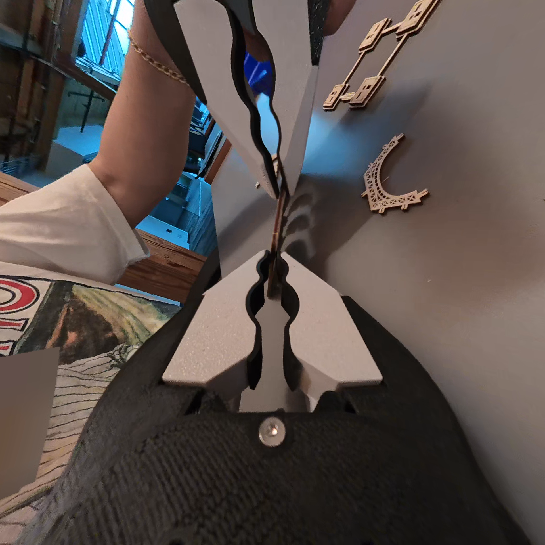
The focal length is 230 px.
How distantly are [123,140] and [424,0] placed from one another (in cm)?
30.5

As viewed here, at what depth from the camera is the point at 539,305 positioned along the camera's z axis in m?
0.07

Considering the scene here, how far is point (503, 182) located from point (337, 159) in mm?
131

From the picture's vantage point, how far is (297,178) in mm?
145

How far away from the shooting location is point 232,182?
53.1cm

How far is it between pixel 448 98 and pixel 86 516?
21.7cm

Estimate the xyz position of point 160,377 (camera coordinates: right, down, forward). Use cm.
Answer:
(-3.1, 2.9, 6.4)

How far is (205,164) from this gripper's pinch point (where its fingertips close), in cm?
87.6

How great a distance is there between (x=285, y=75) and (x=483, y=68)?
0.11m

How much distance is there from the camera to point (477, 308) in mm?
87

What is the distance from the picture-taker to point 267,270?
0.421 feet

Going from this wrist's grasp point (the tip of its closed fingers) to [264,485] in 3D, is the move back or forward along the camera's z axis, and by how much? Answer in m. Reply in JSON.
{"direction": "back", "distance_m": 0.110}

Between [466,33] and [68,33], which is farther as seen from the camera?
[68,33]

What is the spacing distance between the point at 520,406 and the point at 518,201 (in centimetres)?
7.4

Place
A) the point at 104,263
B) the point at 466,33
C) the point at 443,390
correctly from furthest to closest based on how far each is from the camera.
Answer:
the point at 104,263
the point at 466,33
the point at 443,390

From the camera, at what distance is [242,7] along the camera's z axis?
12.0 cm

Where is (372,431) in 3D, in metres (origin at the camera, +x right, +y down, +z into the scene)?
(0.022, 0.035, 0.050)

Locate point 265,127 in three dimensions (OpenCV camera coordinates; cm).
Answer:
(-1.4, -29.8, 46.8)

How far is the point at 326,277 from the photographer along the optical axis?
161mm

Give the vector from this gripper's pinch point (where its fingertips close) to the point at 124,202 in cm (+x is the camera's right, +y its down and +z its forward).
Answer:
(-20.3, -8.2, 16.2)

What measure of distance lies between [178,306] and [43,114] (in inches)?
234.57

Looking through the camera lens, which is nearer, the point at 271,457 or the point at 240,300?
the point at 271,457

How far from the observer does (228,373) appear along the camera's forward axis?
66 mm

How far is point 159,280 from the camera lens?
90.9 cm

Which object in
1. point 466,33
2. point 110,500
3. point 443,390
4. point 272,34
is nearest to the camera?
point 110,500

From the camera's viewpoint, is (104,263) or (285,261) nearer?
(285,261)

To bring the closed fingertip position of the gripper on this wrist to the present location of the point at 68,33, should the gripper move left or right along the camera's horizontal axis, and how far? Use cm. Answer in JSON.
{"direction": "left", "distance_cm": 313.5}
